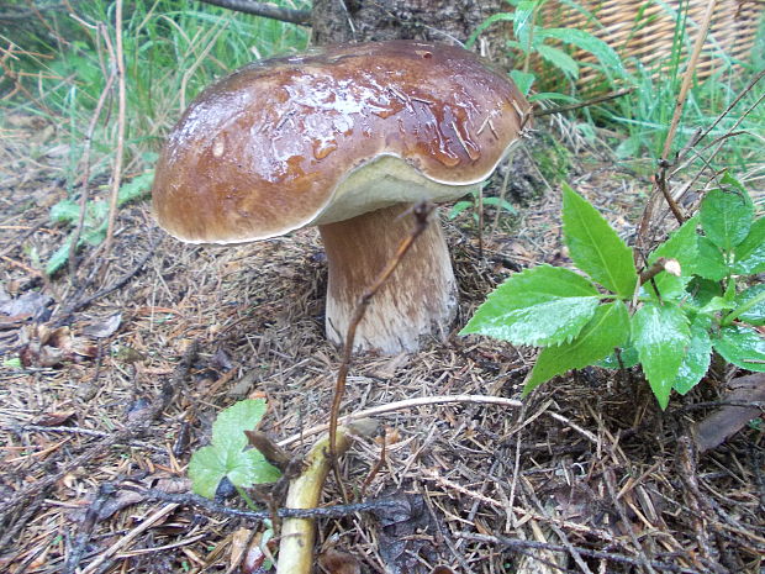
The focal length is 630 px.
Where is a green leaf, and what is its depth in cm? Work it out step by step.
Location: (537, 307)
Edges: (460, 331), (597, 294)
Span in pixels = sqrt((597 - 460)^2 + (331 - 294)^2) = 142 px
Real span: about 5.2 cm
Depth = focal length * real span / span in pixels = 630 * 5.2 / 142 = 23.1 cm
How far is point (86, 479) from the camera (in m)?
0.300
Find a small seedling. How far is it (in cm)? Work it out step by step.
Location: (644, 300)
Edges: (462, 332), (763, 270)
Span in pixels = sqrt((763 - 462)^2 + (332 - 270)^2) = 307 px
Real span: about 11.3 cm
Depth = focal length * real span / span in pixels = 630 * 11.3 / 307 = 23.2 cm
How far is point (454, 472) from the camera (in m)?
0.268
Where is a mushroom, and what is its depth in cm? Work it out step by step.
Location: (344, 167)
Edges: (156, 174), (504, 156)
Span in pixels = sqrt((504 - 156)^2 + (174 - 156)^2) = 348 px
Real span: about 15.1 cm
Depth = focal length * real span / span in pixels = 630 * 15.1 / 348 = 27.3 cm
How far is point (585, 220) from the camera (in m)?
0.228
